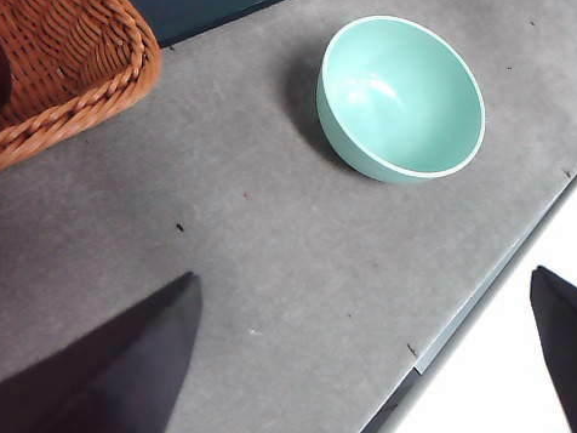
Is it a move to the right to line the TCP up with the wicker basket seen at [83, 53]?

no

Along the approach direction, how far is the bowl seen at [398, 96] past the fingertips?

roughly 30.5 centimetres

The bowl seen at [398, 96], left of the hand or right of it?

right

